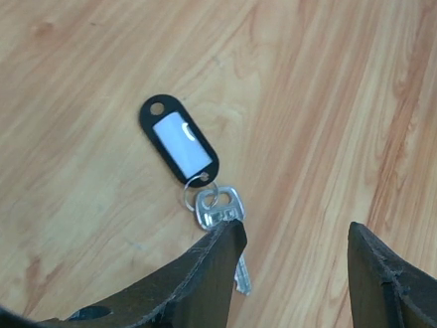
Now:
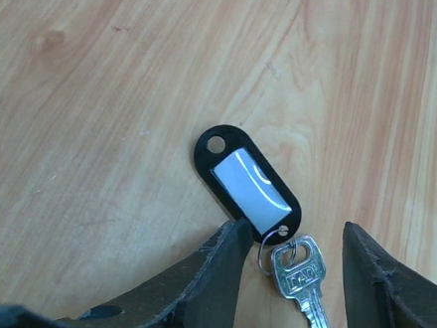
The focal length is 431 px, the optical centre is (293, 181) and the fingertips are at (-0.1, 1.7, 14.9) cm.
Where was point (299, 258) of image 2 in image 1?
[221, 202]
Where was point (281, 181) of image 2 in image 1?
[205, 139]
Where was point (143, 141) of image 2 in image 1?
[104, 102]
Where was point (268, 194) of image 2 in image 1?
[194, 148]
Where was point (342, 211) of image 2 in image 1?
[266, 173]
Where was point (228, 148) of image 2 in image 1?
[166, 112]
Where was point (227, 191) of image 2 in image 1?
[163, 143]
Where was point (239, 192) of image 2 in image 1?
[172, 144]
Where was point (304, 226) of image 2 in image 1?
[226, 177]
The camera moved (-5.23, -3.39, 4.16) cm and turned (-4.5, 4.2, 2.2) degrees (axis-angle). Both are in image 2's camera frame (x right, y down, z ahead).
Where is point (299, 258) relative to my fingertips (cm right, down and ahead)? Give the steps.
Match in image 1: (221, 202)
Lens distortion: small
Corrected for the turn = (221, 202) rotated by (4.5, -4.2, -2.2) degrees = (188, 172)
Disparity in x = 188 - 299 = -111 px
Pixels from centre = 188 - 293 = -105 px
Depth = (focal length · move right - pixels from centre · move ahead) / disparity = (431 · (-5.23) - (-105) · 4.16) / (-111) = (-2254.13 - (-436.8)) / (-111) = -1817.33 / (-111) = 16.4 cm
Right of the camera = (x - centre x) · depth / focal length = (299 - 293) · 16.4 / 431 = 0.2 cm
Down from the camera = (y - centre y) · depth / focal length = (258 - 181) · 16.4 / 431 = 2.9 cm
Offset = (right, down, depth) - fingertips = (0.2, 2.9, 16.4) - (-0.1, 1.7, 14.9) = (0.3, 1.2, 1.5) cm
Between the fingers? maybe
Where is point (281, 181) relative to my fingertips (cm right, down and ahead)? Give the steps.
Match in image 1: (205, 139)
Lens distortion: small
Corrected for the turn = (205, 139) rotated by (4.5, -4.2, -2.2) degrees = (168, 108)
Disparity in x = 168 - 281 = -113 px
Pixels from centre = 168 - 293 = -125 px
Depth = (focal length · move right - pixels from centre · move ahead) / disparity = (431 · (-5.23) - (-125) · 4.16) / (-113) = (-2254.13 - (-520)) / (-113) = -1734.13 / (-113) = 15.3 cm
Right of the camera = (x - centre x) · depth / focal length = (281 - 293) · 15.3 / 431 = -0.4 cm
Down from the camera = (y - centre y) · depth / focal length = (181 - 181) · 15.3 / 431 = 0.0 cm
Offset = (right, down, depth) - fingertips = (-0.4, 0.0, 15.3) - (-0.1, 1.7, 14.9) = (-0.3, -1.7, 0.4) cm
Between the fingers? no
